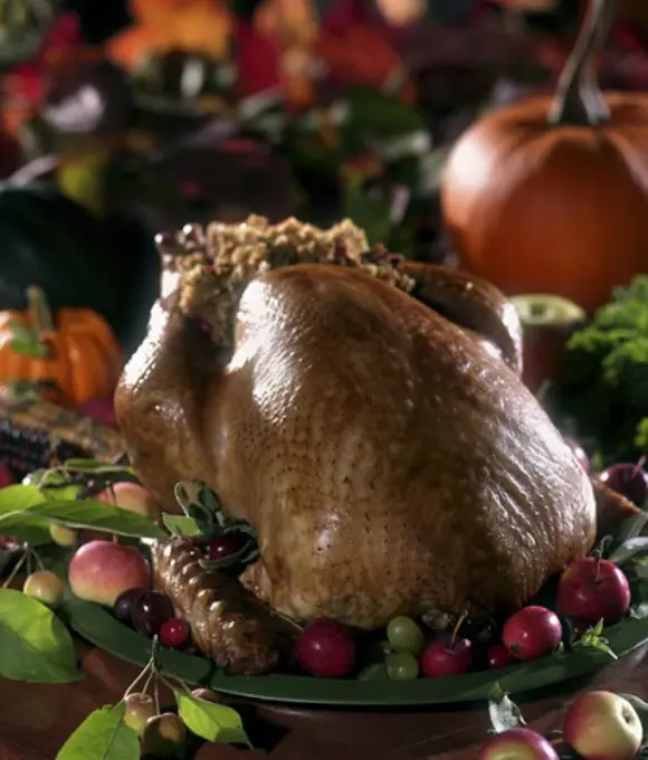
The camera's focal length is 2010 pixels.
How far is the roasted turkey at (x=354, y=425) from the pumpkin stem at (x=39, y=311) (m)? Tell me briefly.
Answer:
Straight line: 0.67 m.
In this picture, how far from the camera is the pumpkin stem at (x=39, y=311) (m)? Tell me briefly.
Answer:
The camera is 1.72 m from the pumpkin stem at (x=39, y=311).
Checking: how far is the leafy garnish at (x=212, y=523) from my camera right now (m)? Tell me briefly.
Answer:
The depth is 1.15 m.
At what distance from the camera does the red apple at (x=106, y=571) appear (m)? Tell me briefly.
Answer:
Estimated at 1.17 m.
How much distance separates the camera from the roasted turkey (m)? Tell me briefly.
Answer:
Maybe 1.11 m.
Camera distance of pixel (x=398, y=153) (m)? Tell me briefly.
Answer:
That's 2.23 m.
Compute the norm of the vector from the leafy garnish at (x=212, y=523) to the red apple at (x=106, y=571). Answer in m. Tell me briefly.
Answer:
About 0.07 m, straight-line.
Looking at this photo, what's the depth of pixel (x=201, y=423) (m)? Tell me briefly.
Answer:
It's about 1.18 m away.
